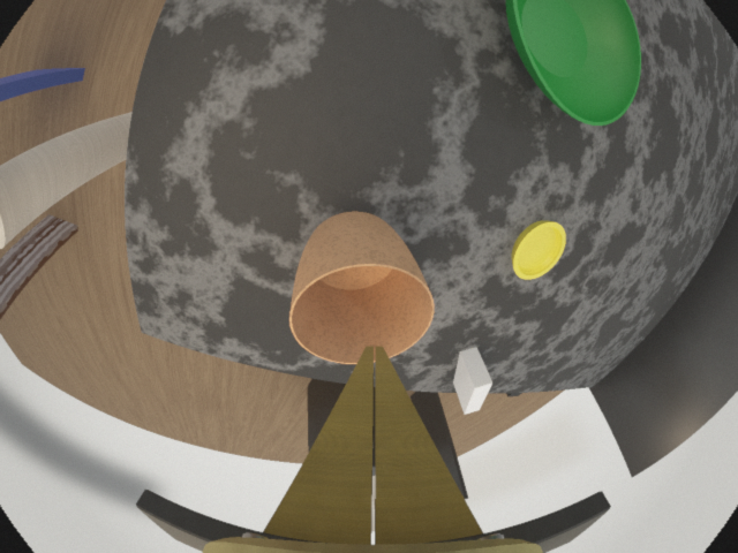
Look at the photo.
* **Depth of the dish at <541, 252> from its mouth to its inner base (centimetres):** 0.7
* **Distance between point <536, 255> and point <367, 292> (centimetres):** 15.6
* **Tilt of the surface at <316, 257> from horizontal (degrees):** 89
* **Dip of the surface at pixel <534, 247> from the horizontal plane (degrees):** 0
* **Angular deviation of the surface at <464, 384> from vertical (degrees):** 0
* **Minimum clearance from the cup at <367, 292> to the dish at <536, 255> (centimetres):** 9.5
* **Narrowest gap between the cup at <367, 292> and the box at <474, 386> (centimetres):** 14.5
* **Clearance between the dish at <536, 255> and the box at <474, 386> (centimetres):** 10.8
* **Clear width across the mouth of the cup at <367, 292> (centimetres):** 7.4
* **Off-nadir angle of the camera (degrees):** 39
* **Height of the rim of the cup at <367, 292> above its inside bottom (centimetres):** 6.4
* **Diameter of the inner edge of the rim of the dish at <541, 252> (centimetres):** 5.1
